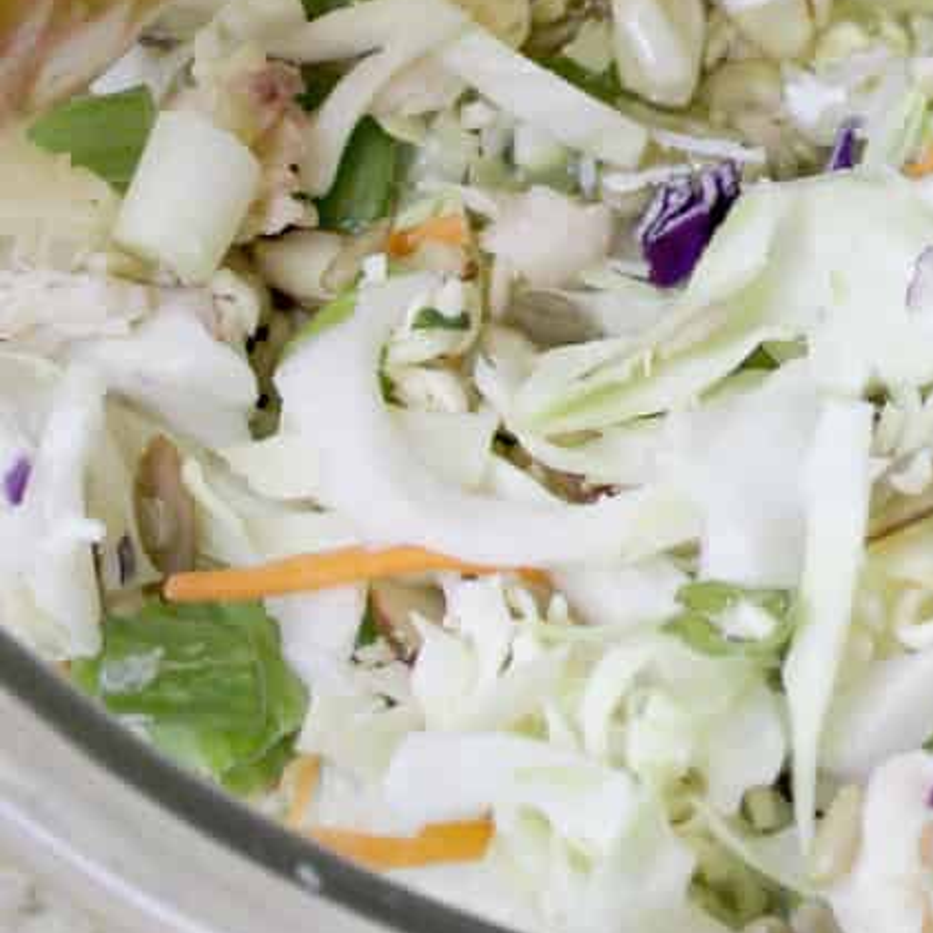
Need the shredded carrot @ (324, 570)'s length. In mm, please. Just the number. 36
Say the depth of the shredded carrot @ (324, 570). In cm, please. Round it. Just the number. 57
